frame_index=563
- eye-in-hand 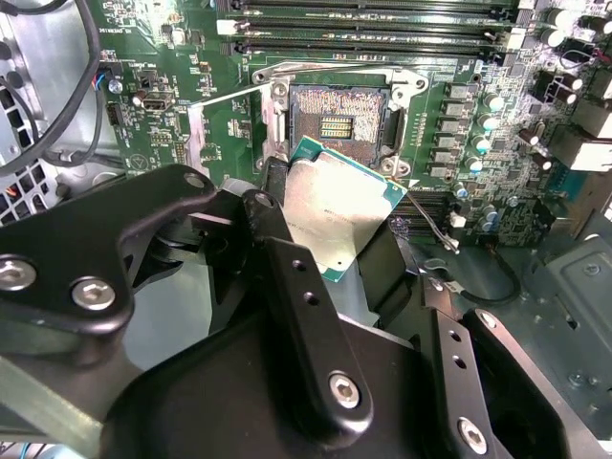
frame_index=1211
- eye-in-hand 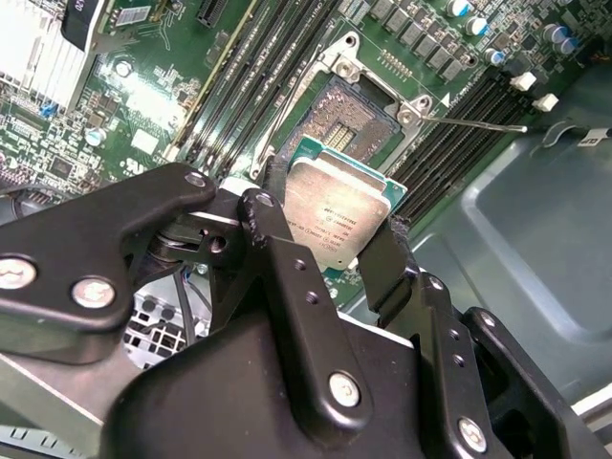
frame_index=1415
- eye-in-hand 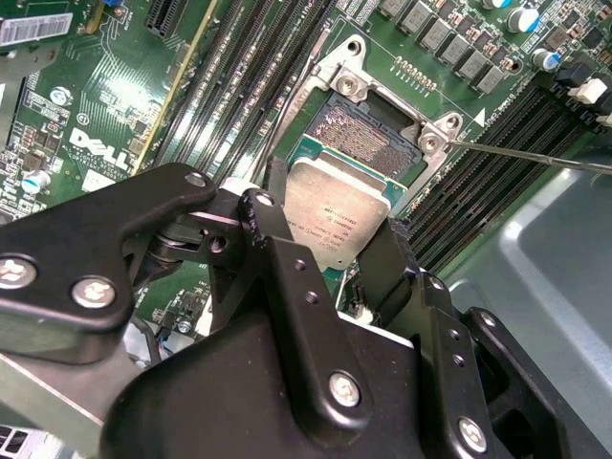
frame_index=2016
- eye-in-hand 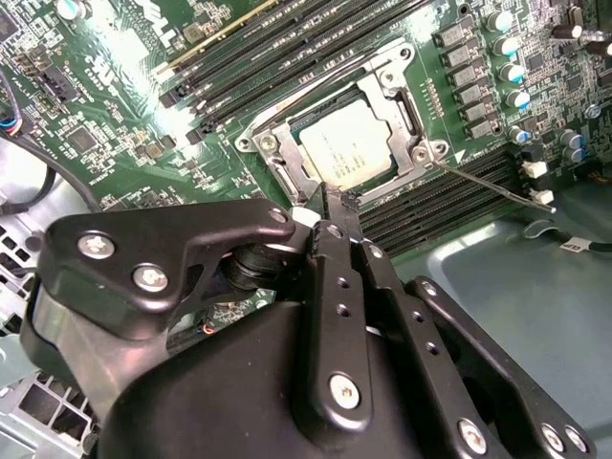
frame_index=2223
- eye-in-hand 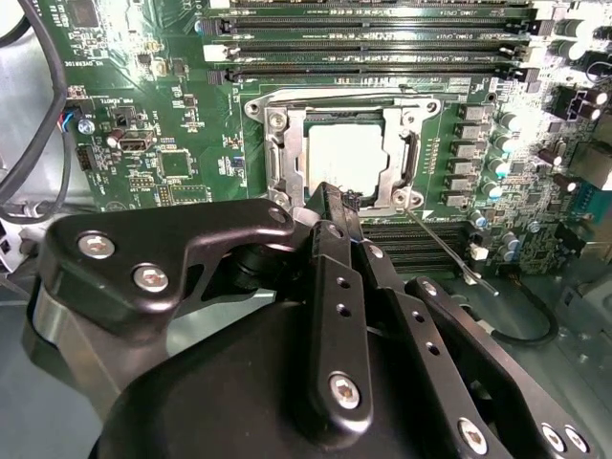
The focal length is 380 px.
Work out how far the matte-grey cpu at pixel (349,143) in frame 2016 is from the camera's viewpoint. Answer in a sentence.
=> The matte-grey cpu at pixel (349,143) in frame 2016 has a depth from the camera of 7.9 in.
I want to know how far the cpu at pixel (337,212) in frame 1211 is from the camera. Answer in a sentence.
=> Seen from the camera, the cpu at pixel (337,212) in frame 1211 lies at a depth of 5.8 in.
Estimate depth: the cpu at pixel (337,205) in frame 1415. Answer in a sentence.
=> From the lens, the cpu at pixel (337,205) in frame 1415 is about 5.7 in away.
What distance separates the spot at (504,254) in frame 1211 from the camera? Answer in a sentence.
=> Along the camera's viewing axis, the spot at (504,254) in frame 1211 is 8.0 in out.
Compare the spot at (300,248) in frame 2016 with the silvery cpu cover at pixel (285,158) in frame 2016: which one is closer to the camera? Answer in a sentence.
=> Between the spot at (300,248) in frame 2016 and the silvery cpu cover at pixel (285,158) in frame 2016, the one that comes first in depth is the spot at (300,248) in frame 2016.
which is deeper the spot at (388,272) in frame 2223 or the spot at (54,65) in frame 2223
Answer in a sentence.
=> Given the spot at (388,272) in frame 2223 and the spot at (54,65) in frame 2223, the farther one from the lens is the spot at (54,65) in frame 2223.
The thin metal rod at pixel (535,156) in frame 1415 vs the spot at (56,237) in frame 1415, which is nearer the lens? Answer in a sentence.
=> Depth-wise, of the thin metal rod at pixel (535,156) in frame 1415 and the spot at (56,237) in frame 1415, the nearer is the spot at (56,237) in frame 1415.
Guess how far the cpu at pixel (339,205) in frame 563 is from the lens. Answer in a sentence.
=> The depth of the cpu at pixel (339,205) in frame 563 is 5.7 in.
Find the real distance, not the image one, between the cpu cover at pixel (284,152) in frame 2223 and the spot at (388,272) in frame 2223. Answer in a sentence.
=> The vector from the cpu cover at pixel (284,152) in frame 2223 to the spot at (388,272) in frame 2223 has a length of 4.2 in.
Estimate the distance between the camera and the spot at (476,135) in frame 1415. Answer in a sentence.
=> Looking through the camera, the spot at (476,135) in frame 1415 is about 6.9 in away.
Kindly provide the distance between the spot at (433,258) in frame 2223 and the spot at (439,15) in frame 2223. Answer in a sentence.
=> The spot at (433,258) in frame 2223 and the spot at (439,15) in frame 2223 are 5.7 in apart.
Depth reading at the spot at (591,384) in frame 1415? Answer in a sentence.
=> The spot at (591,384) in frame 1415 appears at a camera distance of 5.3 in.
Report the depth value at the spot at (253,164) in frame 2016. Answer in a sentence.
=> The camera sees the spot at (253,164) in frame 2016 at a depth of 8.4 in.
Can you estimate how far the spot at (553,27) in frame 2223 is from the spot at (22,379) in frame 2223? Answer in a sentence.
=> The 3D distance between the spot at (22,379) in frame 2223 and the spot at (553,27) in frame 2223 comes to 12.4 in.
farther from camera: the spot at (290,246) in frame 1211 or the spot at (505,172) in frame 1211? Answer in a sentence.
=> Between the spot at (290,246) in frame 1211 and the spot at (505,172) in frame 1211, the one lying at greater depth is the spot at (505,172) in frame 1211.
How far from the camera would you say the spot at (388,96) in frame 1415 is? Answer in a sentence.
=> The distance between the lens and the spot at (388,96) in frame 1415 is 6.2 in.
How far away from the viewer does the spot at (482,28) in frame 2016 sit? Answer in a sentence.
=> Along the camera's viewing axis, the spot at (482,28) in frame 2016 is 7.2 in out.
